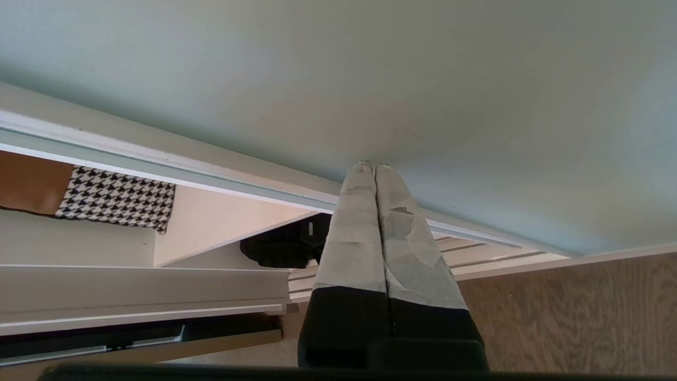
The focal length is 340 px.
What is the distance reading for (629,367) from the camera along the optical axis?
0.653m

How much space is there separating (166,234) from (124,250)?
11.2 centimetres

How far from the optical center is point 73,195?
0.713 m

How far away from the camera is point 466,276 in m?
0.835

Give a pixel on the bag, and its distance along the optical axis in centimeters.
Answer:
(282,246), 106.9 centimeters

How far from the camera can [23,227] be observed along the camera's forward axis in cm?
69.6

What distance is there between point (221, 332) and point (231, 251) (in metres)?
0.308

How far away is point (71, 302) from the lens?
2.425ft

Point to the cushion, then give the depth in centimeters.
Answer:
(118,198), 76.9 centimeters

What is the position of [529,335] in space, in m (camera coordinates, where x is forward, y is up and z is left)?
(0.772, -0.334, -0.438)

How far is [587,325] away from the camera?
710mm

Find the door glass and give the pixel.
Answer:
[371,78]

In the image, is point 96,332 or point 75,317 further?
point 96,332

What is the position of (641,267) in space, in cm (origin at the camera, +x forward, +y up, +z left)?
(67.6, -15.5, -61.2)

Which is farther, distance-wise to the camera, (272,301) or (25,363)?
(272,301)

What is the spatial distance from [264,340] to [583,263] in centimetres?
100.8

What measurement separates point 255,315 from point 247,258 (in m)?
0.299

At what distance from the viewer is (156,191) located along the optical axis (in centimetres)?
82.5

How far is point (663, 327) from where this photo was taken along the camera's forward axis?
0.638 metres

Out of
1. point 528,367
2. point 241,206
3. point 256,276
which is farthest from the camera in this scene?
point 256,276
